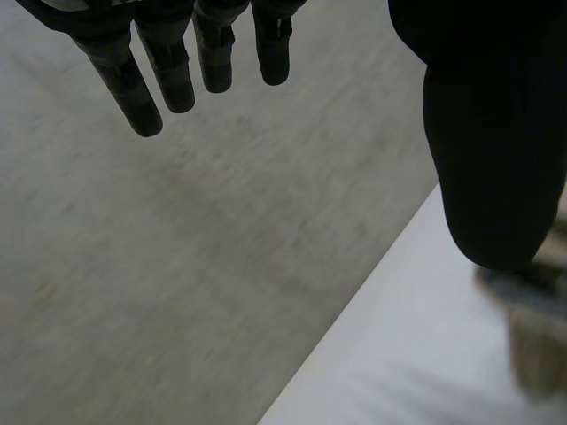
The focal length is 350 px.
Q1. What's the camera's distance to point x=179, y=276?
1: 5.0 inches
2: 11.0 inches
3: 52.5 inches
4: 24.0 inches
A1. 4

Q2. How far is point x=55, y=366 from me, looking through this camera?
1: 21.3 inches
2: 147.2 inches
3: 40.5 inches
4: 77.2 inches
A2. 1

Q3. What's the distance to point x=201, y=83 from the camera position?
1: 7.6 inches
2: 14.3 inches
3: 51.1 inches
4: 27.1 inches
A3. 4

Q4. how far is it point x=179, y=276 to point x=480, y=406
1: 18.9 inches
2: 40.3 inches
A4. 1

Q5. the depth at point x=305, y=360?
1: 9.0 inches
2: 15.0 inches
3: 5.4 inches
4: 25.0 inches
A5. 4

